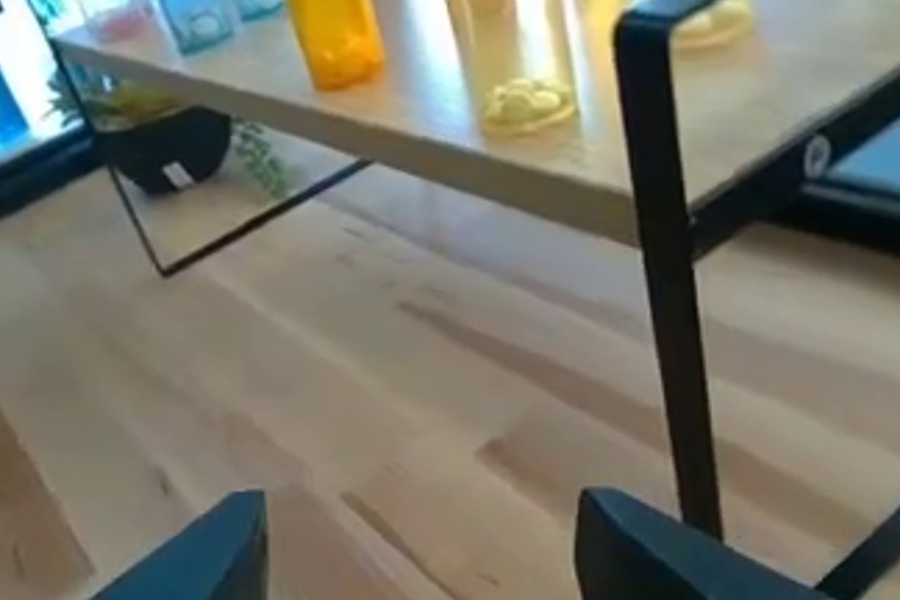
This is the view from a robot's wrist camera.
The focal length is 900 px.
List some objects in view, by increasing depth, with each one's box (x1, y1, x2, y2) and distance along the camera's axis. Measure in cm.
green plant: [50, 67, 186, 133]; 60.5 cm
black plant pot: [100, 108, 233, 197]; 62.9 cm
green plant: [233, 119, 292, 200]; 62.9 cm

